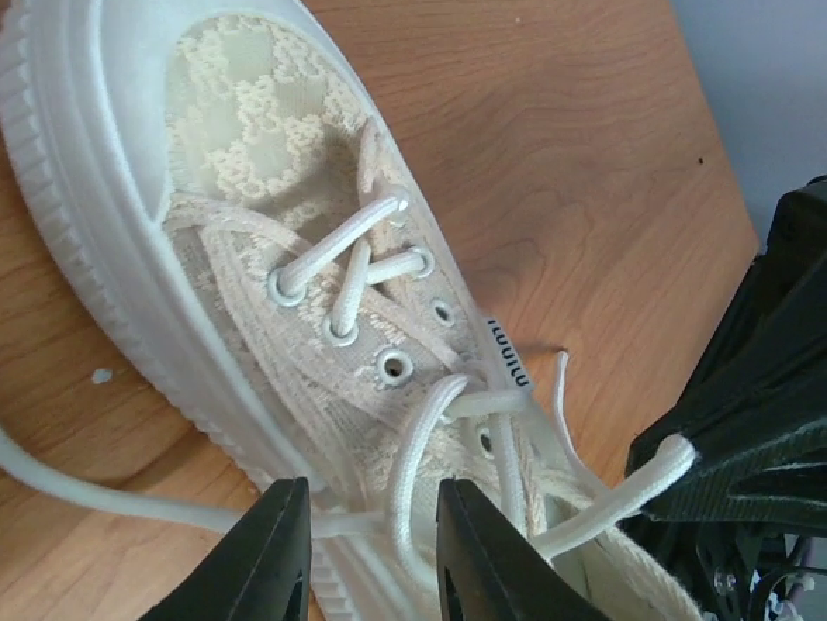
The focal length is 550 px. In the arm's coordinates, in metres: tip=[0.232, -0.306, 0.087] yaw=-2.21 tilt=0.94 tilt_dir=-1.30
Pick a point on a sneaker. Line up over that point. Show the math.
Sneaker: pixel (138, 134)
Going straight down, the gripper lands at: (199, 492)
Offset right in the picture ≈ -0.039 m
Offset up in the picture ≈ 0.072 m
Picture right, in the arm's axes = (cos(yaw), sin(yaw)) = (cos(-2.21), sin(-2.21)) = (-0.597, -0.803)
Picture up, in the arm's axes = (-sin(yaw), cos(yaw)) = (0.803, -0.597)
Move = offset right · picture right + offset up · picture up = -0.039 · (-0.597, -0.803) + 0.072 · (0.803, -0.597) = (0.081, -0.012) m
Goal = tip + move = (0.232, -0.306) + (0.081, -0.012) = (0.313, -0.318) m
Length of the move = √(0.081² + (-0.012)²) = 0.082 m
Already lined up (within 0.02 m)? 0.082 ≥ 0.02, so no
